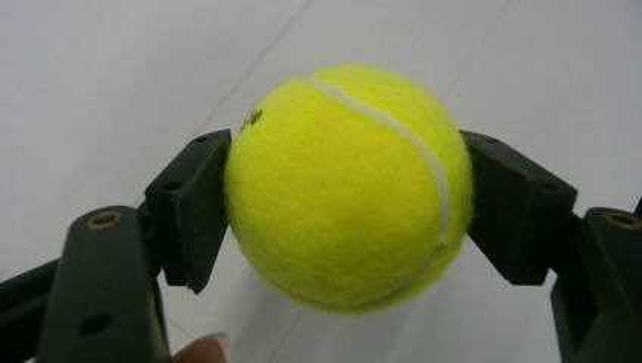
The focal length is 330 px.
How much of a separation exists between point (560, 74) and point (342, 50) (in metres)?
0.12

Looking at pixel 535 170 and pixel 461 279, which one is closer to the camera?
pixel 535 170

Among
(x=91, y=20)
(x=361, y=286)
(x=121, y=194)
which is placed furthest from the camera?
(x=91, y=20)

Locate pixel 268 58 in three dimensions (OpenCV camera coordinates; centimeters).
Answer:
(-2.6, -6.4, 17.0)

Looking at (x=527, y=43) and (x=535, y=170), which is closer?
(x=535, y=170)

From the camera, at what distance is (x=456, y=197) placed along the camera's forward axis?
81 mm

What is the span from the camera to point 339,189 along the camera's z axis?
0.07 m

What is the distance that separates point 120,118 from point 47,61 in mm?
49

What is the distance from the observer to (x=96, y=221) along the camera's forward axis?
0.07 m

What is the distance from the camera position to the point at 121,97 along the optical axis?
16.0 cm

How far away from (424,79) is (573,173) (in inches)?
3.52

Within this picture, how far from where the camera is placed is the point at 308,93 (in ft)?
0.27

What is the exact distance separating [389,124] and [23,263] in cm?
16.3

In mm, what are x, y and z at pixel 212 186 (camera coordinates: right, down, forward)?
(-29, 2, 89)

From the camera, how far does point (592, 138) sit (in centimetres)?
17.1

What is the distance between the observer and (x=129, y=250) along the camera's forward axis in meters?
0.06

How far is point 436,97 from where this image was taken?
0.17 metres

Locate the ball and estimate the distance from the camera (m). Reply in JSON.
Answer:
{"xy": [349, 185], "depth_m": 0.074}
